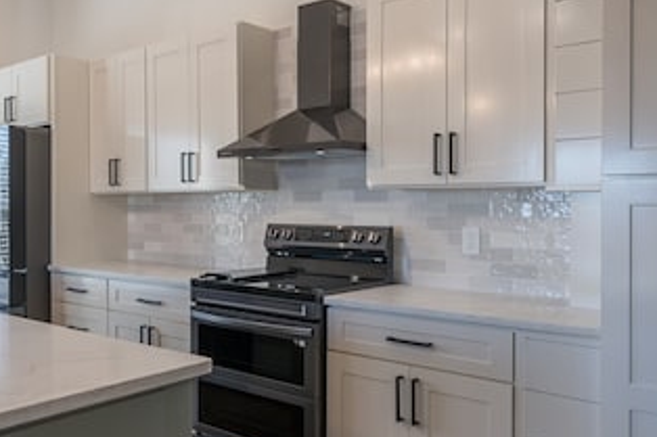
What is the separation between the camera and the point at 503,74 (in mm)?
2707

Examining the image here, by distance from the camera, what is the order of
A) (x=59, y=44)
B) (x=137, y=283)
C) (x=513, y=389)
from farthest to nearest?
(x=59, y=44) → (x=137, y=283) → (x=513, y=389)

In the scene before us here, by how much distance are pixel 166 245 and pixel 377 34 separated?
2082mm

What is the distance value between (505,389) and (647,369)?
0.46 meters

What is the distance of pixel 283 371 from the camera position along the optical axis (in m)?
2.94

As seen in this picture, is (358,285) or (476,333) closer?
(476,333)

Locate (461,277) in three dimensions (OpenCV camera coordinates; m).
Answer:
(0.59, 0.27, 3.14)

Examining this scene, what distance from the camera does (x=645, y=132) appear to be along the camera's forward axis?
213 cm

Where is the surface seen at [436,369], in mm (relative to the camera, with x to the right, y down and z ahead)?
(390, 566, 2582)

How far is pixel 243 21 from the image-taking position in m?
3.65

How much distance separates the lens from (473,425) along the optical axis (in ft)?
8.24

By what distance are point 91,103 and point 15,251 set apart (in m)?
1.11

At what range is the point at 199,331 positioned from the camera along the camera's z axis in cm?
320

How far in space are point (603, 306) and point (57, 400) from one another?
171cm

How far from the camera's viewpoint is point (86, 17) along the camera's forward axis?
15.5ft

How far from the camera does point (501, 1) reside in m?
2.69

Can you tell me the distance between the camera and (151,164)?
3.88 m

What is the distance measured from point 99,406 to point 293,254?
2.31m

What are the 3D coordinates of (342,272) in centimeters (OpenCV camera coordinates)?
(5, 28, 341)

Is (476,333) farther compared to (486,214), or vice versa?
(486,214)

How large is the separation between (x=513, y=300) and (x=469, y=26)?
3.73 feet

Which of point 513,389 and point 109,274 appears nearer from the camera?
point 513,389

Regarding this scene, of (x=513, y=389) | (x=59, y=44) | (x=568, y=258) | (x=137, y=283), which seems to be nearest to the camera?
(x=513, y=389)
